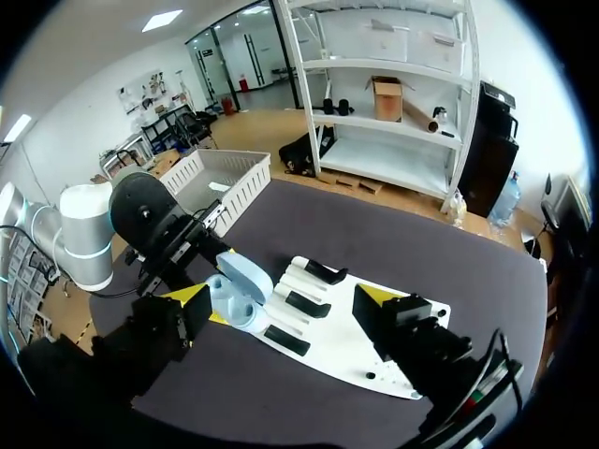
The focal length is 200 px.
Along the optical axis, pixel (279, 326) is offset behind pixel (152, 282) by 11 centimetres.
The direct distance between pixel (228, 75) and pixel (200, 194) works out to 432 centimetres.
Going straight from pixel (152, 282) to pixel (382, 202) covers 151 centimetres.
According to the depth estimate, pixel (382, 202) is 139 centimetres from the camera.
